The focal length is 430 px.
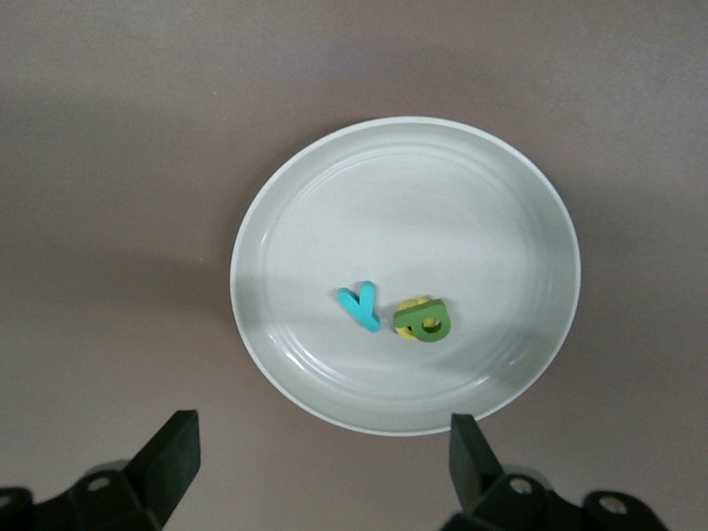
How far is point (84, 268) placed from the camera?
0.272 metres

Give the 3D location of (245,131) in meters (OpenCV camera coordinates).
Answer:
(-0.062, -0.076, 0.239)

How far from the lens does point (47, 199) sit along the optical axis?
257 mm

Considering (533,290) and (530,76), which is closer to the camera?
(530,76)

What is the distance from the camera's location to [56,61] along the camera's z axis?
229mm

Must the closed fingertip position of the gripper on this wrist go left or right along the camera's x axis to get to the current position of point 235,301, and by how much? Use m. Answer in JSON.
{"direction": "left", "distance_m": 0.059}

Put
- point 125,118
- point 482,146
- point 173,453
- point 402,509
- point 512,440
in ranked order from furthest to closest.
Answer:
point 402,509 → point 512,440 → point 125,118 → point 482,146 → point 173,453

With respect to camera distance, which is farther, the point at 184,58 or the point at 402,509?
the point at 402,509

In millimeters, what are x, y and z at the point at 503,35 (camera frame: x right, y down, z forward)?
(75, -119, 218)

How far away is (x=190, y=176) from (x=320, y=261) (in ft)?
0.296

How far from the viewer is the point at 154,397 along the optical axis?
307 mm

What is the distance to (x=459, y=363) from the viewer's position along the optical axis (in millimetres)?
278

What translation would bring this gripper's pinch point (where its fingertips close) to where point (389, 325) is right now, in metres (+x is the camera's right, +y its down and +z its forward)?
(0.032, -0.023, 0.109)

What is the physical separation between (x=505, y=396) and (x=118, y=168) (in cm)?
27.3

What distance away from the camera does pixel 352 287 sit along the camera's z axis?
10.39 inches

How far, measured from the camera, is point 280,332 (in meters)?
0.269

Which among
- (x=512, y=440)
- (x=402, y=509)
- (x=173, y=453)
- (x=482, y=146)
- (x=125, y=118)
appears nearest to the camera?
(x=173, y=453)

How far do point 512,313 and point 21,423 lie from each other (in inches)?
14.33

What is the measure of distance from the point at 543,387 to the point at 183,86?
29.3 centimetres

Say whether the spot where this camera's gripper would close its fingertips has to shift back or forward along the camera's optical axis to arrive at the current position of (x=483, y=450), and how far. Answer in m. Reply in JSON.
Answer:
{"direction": "back", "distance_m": 0.043}

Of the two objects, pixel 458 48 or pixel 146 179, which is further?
pixel 146 179

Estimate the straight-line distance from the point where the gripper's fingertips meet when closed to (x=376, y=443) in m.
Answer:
0.167

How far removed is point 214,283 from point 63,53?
14.9 centimetres

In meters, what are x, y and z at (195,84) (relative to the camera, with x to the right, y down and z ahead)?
(-0.088, -0.099, 0.231)

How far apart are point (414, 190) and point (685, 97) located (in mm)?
150

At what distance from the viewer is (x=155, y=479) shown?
11.7cm

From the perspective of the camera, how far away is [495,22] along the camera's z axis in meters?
0.216
